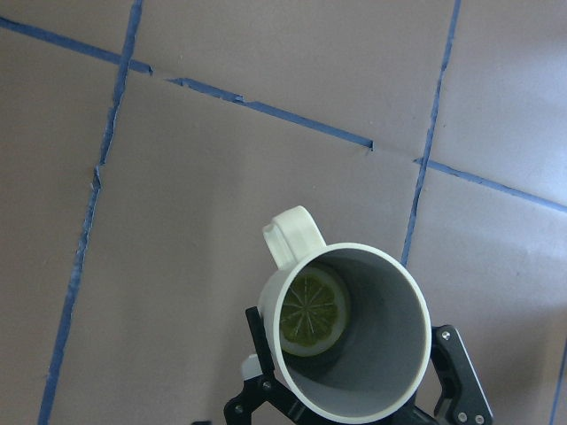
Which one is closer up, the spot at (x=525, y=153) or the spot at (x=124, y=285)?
The spot at (x=124, y=285).
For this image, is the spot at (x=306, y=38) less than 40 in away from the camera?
Yes.
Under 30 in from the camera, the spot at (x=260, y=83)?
Yes.
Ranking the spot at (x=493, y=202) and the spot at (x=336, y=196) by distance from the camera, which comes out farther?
The spot at (x=493, y=202).
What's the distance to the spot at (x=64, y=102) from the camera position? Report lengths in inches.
15.2 in.
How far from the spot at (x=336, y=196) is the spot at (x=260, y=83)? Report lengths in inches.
6.4 in.
